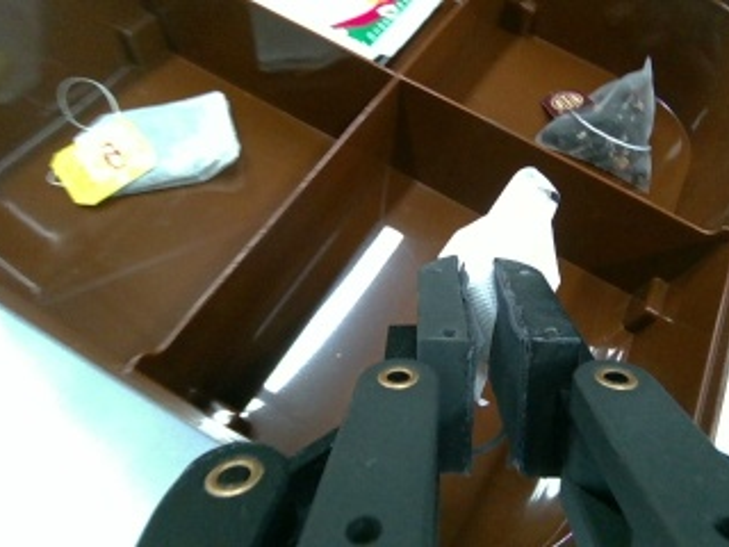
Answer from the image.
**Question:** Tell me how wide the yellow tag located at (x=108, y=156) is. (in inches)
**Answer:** Approximately 1.3 inches

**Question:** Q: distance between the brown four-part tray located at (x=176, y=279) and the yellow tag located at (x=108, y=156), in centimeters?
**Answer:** Approximately 5.6 centimeters

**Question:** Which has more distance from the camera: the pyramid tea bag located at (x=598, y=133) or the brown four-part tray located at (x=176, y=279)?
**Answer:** The pyramid tea bag

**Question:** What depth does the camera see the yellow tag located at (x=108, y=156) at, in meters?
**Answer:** Approximately 0.186 meters

